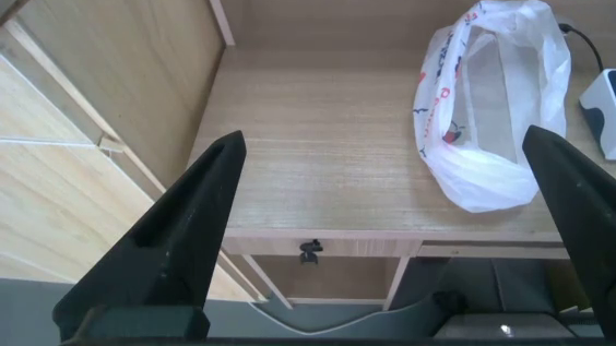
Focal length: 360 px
- Not the length, the width: how wide is the bag (cm)? Return JSON.
- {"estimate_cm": 19.6}
- i need the depth for the bag
[cm] Return JSON.
- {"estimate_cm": 54.7}
